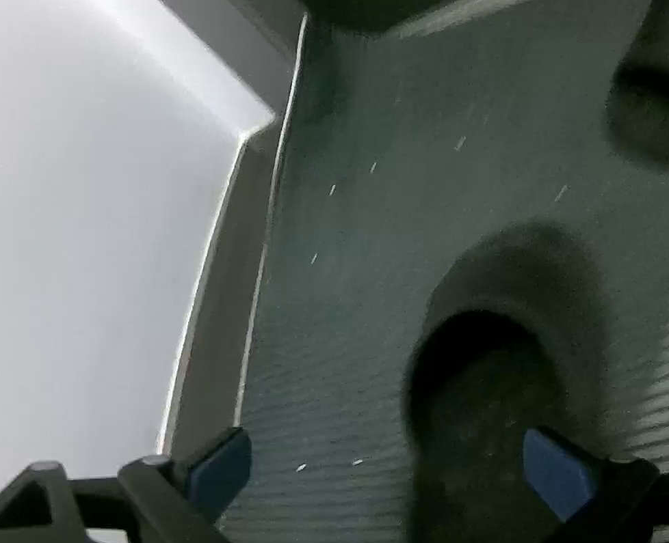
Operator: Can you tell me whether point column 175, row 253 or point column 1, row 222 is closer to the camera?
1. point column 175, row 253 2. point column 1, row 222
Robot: 2.
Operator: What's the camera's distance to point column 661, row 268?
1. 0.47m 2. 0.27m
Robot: 2.
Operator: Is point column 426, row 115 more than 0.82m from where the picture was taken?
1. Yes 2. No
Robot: 2.
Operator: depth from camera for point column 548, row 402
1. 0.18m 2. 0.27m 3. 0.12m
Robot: 2.
